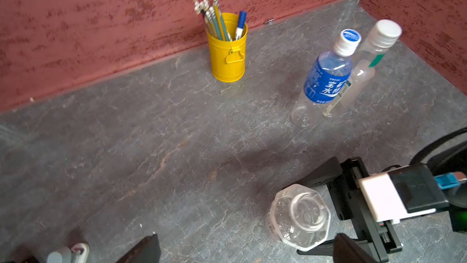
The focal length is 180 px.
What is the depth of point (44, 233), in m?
0.322
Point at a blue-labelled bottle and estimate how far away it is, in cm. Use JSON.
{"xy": [331, 69], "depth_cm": 29.5}
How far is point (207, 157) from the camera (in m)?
0.396
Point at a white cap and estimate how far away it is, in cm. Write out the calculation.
Position in the image: (349, 39)
Edges: (338, 37), (356, 48)
Size in the image = √((356 - 338)² + (48 - 37)²) = 21 px
Physical size ≈ 3.0 cm
Distance = focal length × physical size / size in the image = 180 × 3.0 / 21 = 25.7 cm
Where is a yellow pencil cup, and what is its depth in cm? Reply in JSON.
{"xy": [226, 52], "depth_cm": 40.6}
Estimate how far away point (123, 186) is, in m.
0.363
